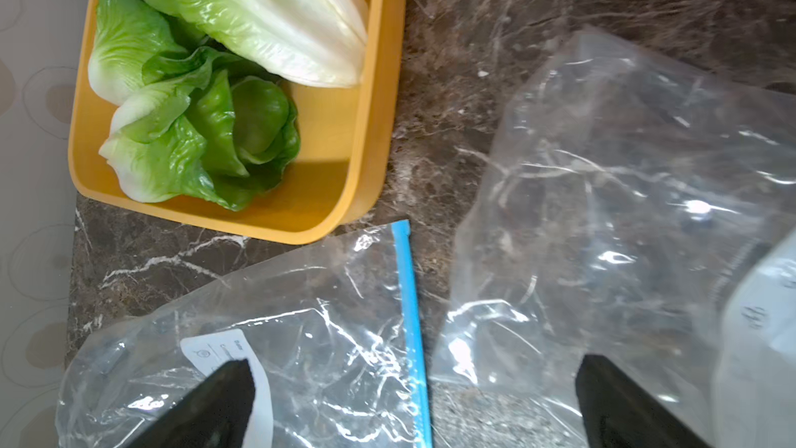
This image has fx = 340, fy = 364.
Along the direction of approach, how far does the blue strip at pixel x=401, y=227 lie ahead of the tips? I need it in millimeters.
Projected onto the approach axis, the distance from the fingertips to the blue strip at pixel x=401, y=227 comes to 169 mm.
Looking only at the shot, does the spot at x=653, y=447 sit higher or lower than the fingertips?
In the shot, the spot at x=653, y=447 appears lower than the fingertips.
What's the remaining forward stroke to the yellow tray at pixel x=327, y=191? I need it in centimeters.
The fingertips would draw level with the yellow tray at pixel x=327, y=191 after a forward move of 20.5 cm.
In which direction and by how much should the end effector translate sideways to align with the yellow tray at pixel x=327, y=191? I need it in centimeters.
The arm's lateral step to align the jaws with the yellow tray at pixel x=327, y=191 is 8.0 cm left.
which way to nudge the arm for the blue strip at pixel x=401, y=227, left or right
Relative to the end effector, the blue strip at pixel x=401, y=227 falls on the left.
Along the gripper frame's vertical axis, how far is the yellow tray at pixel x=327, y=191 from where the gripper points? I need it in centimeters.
In gripper coordinates, the vertical correction needed to align with the yellow tray at pixel x=327, y=191 is 5.5 cm down.
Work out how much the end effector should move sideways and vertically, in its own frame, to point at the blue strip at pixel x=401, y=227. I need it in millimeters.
The sideways and vertical offset from the gripper's axis to the blue strip at pixel x=401, y=227 is 13 mm left and 66 mm down.
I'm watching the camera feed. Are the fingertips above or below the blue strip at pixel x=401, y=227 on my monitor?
In the image, the fingertips are below the blue strip at pixel x=401, y=227.
